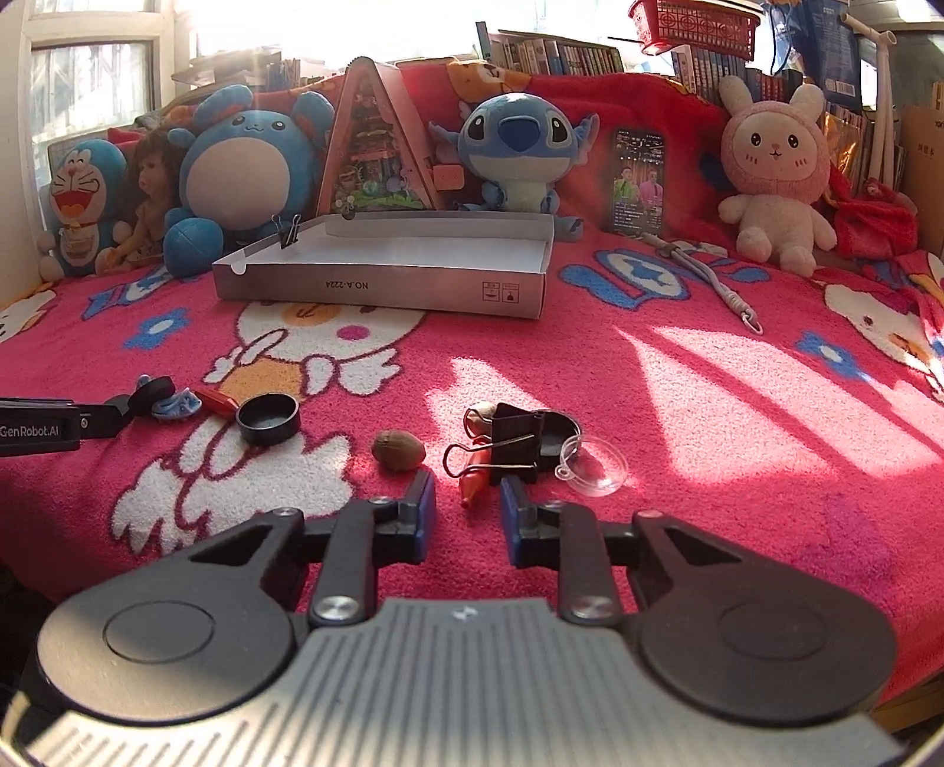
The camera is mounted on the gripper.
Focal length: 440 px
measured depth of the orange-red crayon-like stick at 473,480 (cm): 16.9
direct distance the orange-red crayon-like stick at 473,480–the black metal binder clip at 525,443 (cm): 2.6
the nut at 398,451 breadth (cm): 2.3
